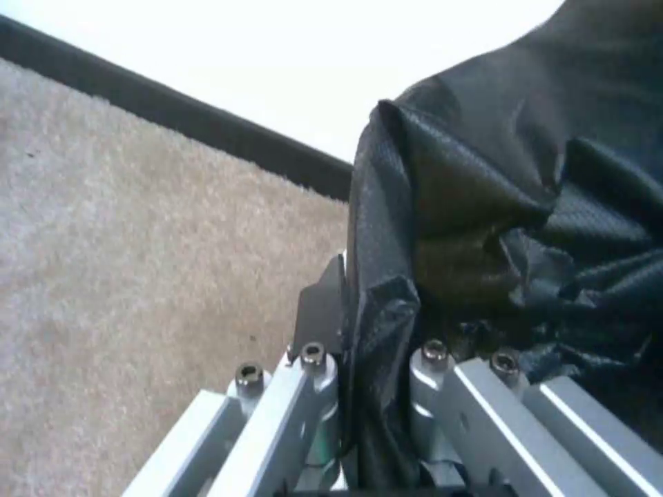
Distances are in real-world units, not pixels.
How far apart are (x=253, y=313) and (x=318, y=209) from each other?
15.9 cm

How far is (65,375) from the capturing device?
0.34 meters

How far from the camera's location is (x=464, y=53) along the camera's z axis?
1.211 feet

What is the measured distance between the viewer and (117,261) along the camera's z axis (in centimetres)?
39.9

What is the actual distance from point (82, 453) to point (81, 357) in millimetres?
74

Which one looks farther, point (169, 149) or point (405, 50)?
point (169, 149)

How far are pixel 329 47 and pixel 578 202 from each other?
33.2 centimetres

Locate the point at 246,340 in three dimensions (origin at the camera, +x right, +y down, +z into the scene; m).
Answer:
(-0.101, 0.079, 0.396)

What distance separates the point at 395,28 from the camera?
0.37 meters

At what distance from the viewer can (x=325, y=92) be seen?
0.43 m

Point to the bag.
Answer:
(497,208)

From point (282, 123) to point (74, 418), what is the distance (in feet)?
1.14

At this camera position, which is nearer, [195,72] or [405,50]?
[405,50]

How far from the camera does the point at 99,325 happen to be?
364 millimetres

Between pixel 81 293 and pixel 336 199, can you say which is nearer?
pixel 81 293

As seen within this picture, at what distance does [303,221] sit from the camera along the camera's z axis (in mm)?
492

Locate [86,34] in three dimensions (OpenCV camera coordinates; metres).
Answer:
(-0.327, -0.216, 0.443)

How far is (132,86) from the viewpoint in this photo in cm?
47.1
